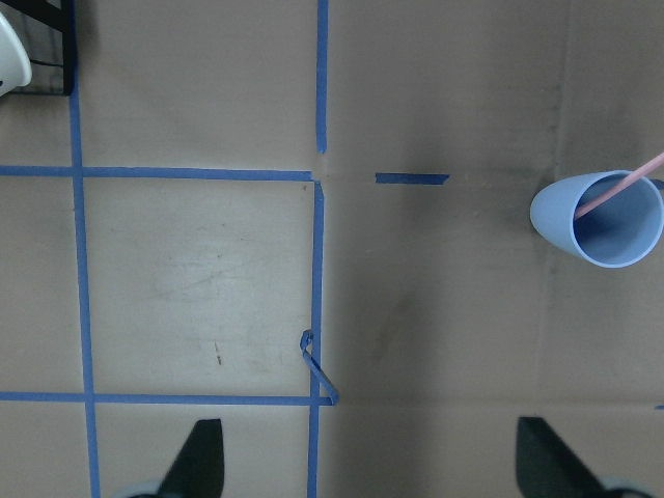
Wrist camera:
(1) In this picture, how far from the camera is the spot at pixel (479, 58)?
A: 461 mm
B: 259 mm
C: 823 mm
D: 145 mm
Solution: A
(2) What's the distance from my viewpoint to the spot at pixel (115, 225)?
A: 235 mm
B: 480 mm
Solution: B
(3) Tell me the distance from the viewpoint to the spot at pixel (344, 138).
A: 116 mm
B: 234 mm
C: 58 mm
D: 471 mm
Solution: D
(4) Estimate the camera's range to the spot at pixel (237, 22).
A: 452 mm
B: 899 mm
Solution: A
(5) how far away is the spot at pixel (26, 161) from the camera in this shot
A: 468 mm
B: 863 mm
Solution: A
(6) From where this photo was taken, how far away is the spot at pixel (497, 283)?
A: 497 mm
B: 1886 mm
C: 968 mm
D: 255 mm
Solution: A
